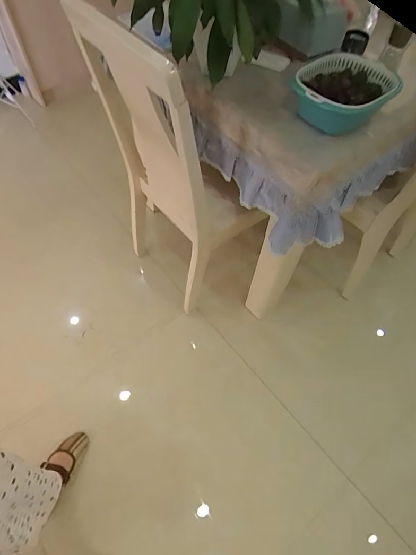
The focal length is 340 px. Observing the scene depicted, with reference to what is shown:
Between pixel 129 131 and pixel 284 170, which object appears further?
pixel 129 131

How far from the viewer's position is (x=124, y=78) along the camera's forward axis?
0.757 m

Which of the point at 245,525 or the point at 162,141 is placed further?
the point at 245,525

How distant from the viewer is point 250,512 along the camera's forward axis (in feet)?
3.479

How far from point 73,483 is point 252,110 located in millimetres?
1233

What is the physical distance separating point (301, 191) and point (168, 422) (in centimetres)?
90.6

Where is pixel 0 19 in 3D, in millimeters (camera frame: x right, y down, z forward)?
(-1031, -1285, 1713)

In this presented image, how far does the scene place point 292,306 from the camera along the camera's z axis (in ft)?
4.348

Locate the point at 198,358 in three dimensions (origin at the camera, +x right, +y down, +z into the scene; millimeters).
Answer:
(-35, 307, 1297)

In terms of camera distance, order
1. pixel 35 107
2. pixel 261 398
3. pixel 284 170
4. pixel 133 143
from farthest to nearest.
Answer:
pixel 35 107
pixel 261 398
pixel 133 143
pixel 284 170

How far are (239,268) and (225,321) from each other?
0.262 meters

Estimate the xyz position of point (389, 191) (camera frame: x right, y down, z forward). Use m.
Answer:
(0.593, -0.282, 1.126)

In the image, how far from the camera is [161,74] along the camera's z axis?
0.579 metres

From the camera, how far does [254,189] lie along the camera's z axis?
0.893m

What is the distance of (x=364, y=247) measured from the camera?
1275mm

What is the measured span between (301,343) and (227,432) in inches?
16.02

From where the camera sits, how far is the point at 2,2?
5.226 feet

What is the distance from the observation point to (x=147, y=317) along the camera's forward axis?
4.590 ft

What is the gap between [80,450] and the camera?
1.055 meters

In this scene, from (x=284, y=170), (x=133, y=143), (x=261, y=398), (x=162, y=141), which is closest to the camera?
(x=284, y=170)

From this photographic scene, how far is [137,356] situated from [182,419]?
292 mm

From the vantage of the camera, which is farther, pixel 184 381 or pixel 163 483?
pixel 184 381

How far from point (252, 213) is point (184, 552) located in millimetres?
1021
